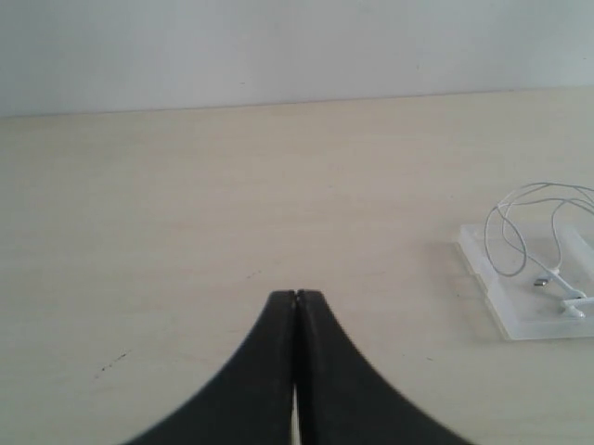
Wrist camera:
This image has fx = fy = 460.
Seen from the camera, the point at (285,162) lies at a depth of 52.2cm.
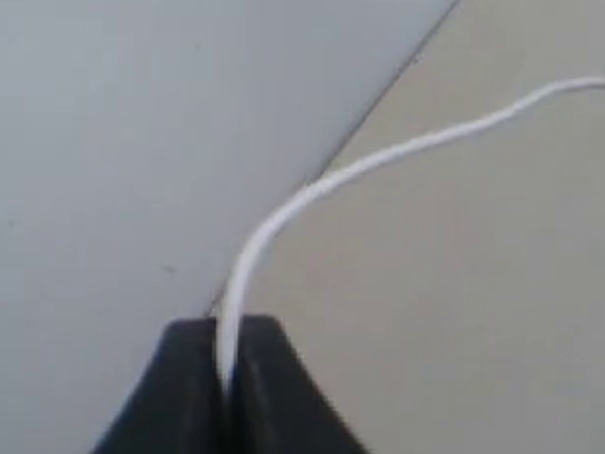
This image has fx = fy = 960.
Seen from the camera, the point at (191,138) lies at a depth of 38.9cm.
